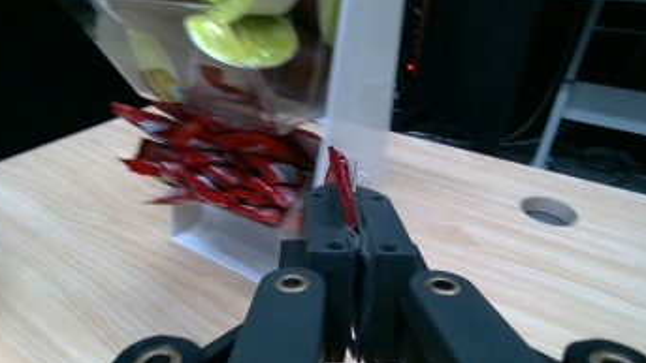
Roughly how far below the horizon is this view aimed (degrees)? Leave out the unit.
30
